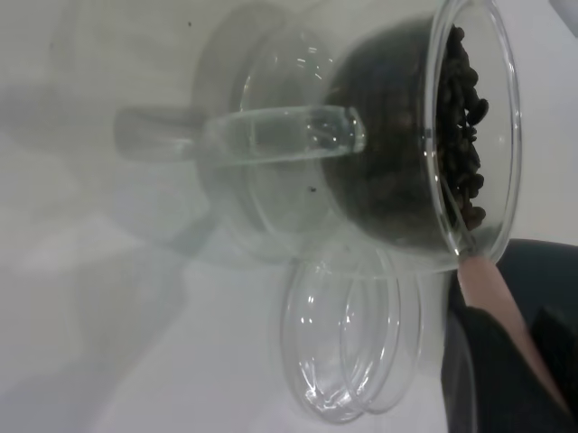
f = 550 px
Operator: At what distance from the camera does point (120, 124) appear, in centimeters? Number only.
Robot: 16.5
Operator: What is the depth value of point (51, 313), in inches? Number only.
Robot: 5.9
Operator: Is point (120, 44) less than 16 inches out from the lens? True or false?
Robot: True.
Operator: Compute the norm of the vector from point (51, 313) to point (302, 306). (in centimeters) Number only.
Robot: 11.0
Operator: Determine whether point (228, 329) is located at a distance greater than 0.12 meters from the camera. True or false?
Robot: True.
